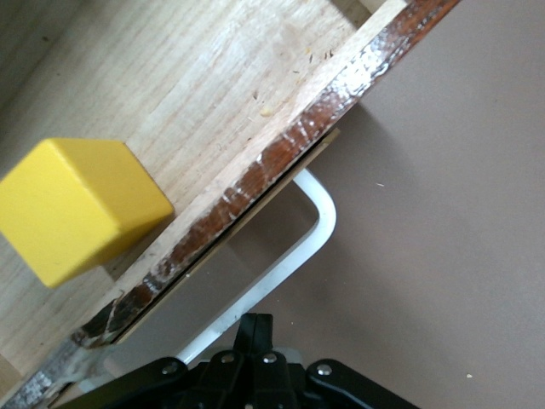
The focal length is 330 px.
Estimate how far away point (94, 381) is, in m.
0.18
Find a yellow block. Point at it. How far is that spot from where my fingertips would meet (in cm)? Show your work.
Where the fingertips would meet: at (254, 333), depth ≈ 16.4 cm
Yellow block: at (80, 199), depth ≈ 13.7 cm
Ahead = object depth − fingertip depth = 13.7 − 16.4 = -2.7 cm
Right of the fingertips ≈ -7.1 cm
Down from the fingertips ≈ -6.6 cm
Distance = √(ahead² + right² + down²) = √((-2.7)² + (-7.1)² + (-6.6)²) = 10.1 cm
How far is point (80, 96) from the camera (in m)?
0.18
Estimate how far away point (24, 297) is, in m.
0.21
